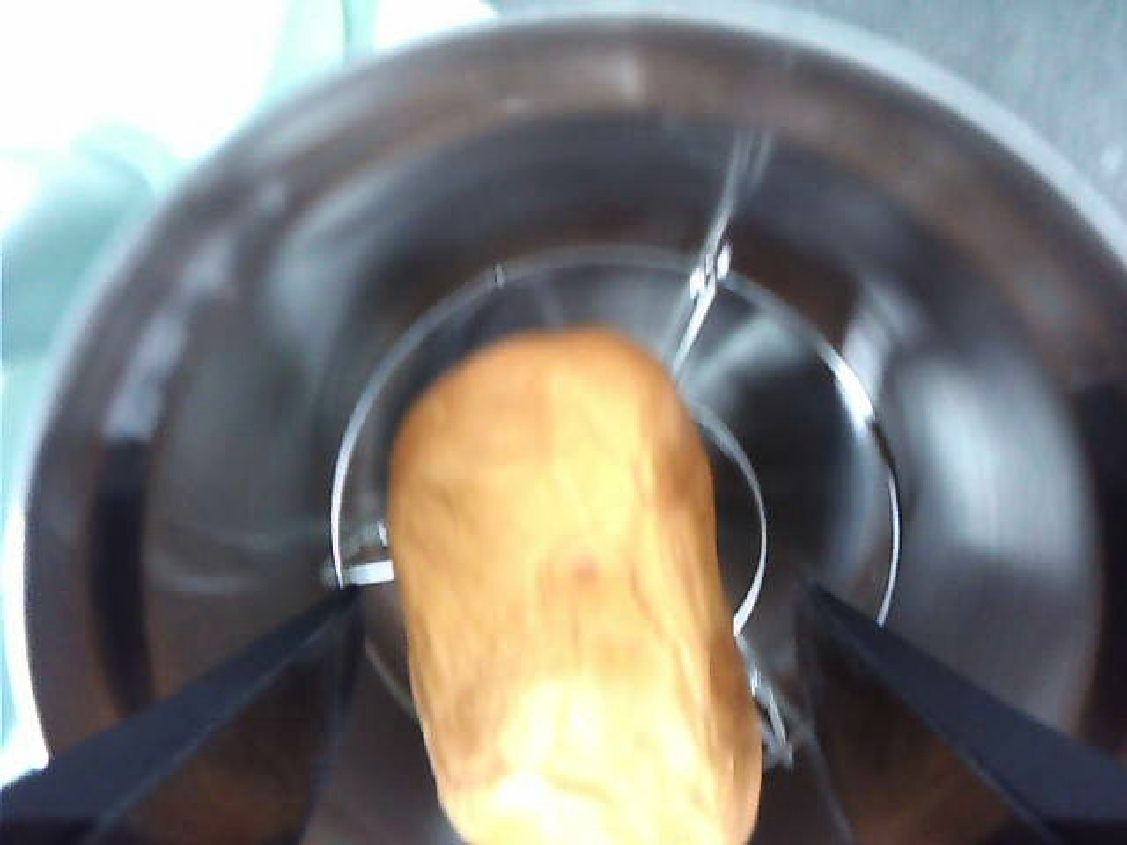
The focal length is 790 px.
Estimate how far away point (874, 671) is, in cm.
9.4
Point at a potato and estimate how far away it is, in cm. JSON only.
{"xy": [581, 694], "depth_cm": 10.2}
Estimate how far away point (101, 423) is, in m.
0.121
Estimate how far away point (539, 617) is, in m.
0.104
